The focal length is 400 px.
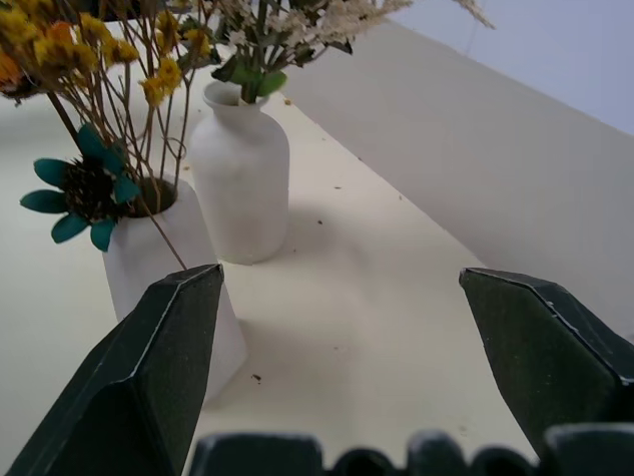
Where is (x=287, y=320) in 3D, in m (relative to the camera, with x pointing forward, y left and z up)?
(0.306, 0.023, -0.064)

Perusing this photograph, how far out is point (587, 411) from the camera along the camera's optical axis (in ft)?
0.205

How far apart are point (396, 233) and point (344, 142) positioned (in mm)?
168

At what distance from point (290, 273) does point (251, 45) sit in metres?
0.191

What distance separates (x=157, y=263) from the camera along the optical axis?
18.3 centimetres

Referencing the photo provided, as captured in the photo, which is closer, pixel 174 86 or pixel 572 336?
pixel 572 336

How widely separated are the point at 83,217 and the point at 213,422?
0.525 feet

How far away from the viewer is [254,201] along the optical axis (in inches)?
11.59

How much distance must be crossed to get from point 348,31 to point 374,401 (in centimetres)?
22.5

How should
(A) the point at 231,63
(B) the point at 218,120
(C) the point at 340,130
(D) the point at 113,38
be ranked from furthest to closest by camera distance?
(C) the point at 340,130, (B) the point at 218,120, (A) the point at 231,63, (D) the point at 113,38

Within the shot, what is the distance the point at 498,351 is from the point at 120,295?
17.1 cm

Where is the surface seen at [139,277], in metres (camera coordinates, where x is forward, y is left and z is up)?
(0.184, 0.084, -0.018)

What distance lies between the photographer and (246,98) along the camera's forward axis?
261 mm

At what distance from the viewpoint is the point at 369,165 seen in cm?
46.8

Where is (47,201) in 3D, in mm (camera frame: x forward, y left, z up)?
(152, 106, 14)

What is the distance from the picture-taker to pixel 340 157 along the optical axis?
0.474 meters

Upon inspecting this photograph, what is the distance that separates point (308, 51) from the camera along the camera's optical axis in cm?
19.7

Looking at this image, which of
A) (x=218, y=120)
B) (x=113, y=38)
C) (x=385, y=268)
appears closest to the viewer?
(x=113, y=38)

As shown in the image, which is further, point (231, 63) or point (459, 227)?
point (459, 227)

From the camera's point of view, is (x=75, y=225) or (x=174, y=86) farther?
(x=75, y=225)

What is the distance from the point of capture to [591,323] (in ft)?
0.220

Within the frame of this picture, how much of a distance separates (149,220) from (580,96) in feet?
2.025

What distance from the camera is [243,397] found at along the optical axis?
0.852 feet
